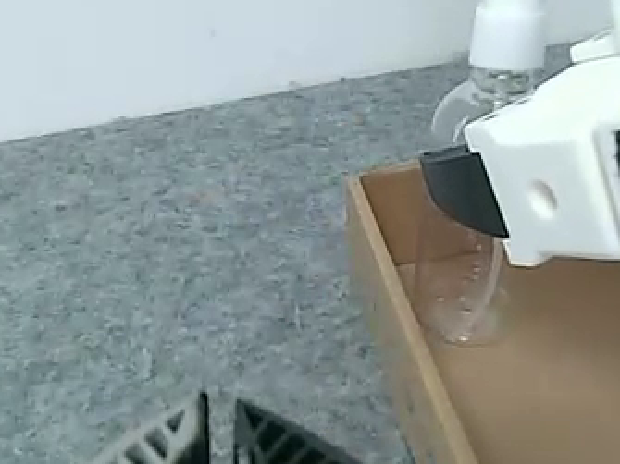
What's the distance from my viewpoint to pixel <258, 206>?
Answer: 48.8 cm, roughly.
Between pixel <570, 315> and pixel <36, 152>, which is nearer the lens?
Answer: pixel <570, 315>
how far away is pixel <223, 128> from the camera in this shot
Answer: 55.3 cm or so.
